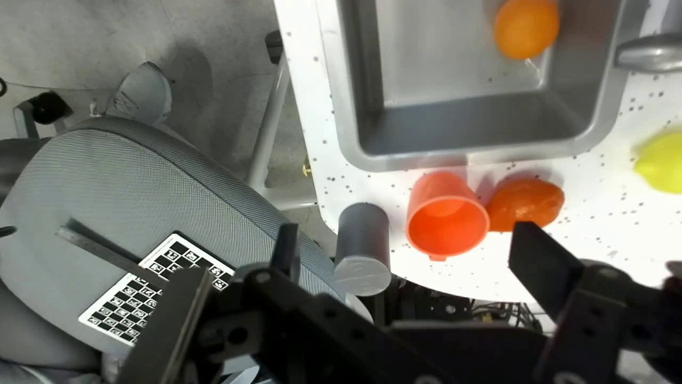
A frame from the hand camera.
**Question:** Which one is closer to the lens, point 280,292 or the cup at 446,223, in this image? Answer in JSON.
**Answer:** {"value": "point 280,292"}

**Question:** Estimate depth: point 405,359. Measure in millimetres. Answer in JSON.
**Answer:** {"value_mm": 75}

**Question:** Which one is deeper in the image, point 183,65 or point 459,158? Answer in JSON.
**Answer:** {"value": "point 183,65"}

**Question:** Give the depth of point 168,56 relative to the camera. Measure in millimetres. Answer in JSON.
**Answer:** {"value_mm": 838}

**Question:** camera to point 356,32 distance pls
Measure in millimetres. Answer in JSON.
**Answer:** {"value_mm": 258}

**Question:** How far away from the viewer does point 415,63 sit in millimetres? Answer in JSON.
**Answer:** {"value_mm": 275}

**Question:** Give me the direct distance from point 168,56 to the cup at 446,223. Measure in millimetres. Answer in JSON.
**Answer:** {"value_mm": 764}

